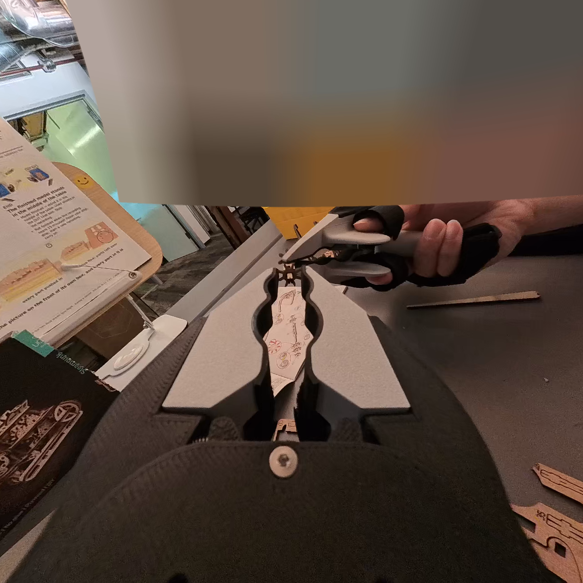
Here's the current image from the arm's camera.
A string stretched from the spot at (x=234, y=291) to the spot at (x=338, y=562) would measure 19 inches.
The estimated depth of the spot at (x=72, y=190) from the camera is 16 inches.
The segment joining the spot at (x=577, y=503) and the spot at (x=72, y=190) has a length of 25 inches.
Seen from the camera, the spot at (x=49, y=102) lies at a depth of 112 inches.
The 3D distance between the spot at (x=276, y=415) and the spot at (x=28, y=53) comes to 165 inches.
